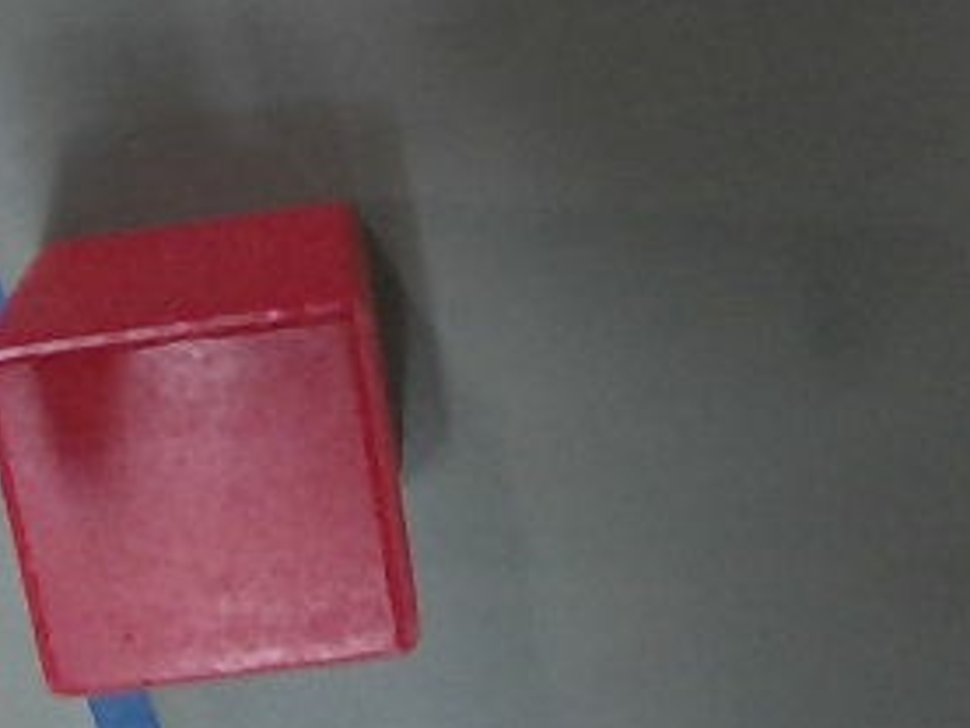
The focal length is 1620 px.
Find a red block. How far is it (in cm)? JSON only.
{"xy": [187, 372], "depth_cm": 19.8}
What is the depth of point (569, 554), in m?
0.254
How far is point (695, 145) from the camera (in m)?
0.236
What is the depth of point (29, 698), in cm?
26.3
